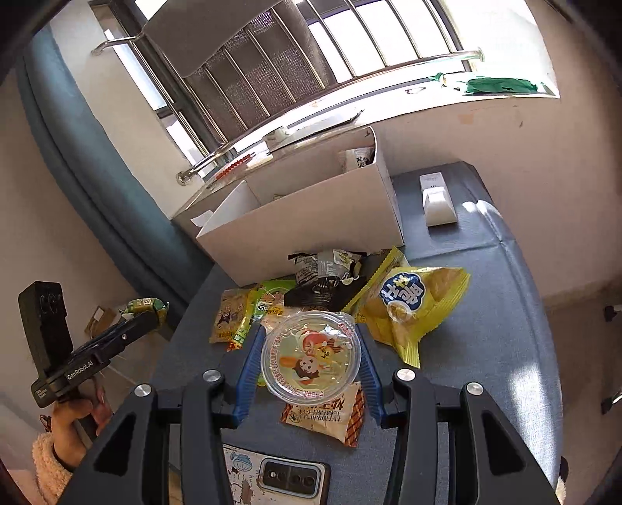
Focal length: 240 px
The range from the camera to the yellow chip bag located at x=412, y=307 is 7.1 inches.
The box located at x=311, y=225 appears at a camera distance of 11.5 inches.
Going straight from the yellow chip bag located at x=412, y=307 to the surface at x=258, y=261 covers 9.5 inches.
